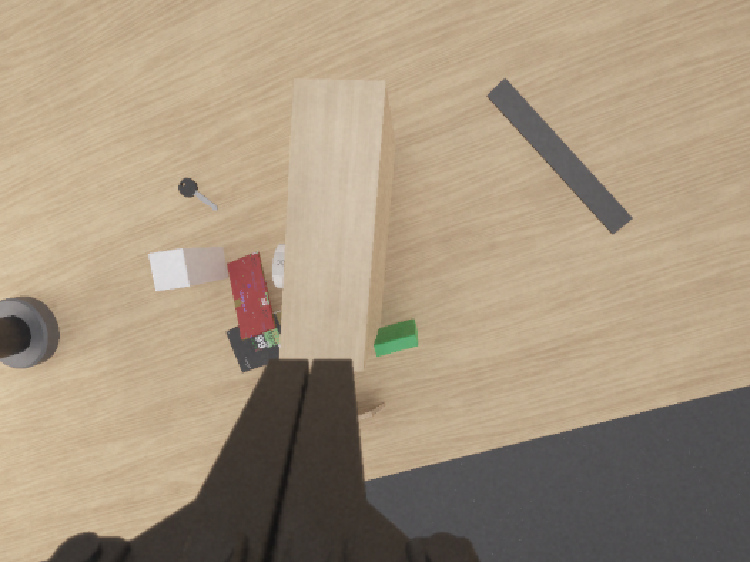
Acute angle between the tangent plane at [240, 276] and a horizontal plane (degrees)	23°
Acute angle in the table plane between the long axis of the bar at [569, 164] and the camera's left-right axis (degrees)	48°
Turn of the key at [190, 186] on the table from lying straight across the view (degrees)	36°
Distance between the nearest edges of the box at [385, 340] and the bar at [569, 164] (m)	0.206 m
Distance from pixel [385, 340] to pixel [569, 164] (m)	0.254 m
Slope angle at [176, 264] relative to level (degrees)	1°
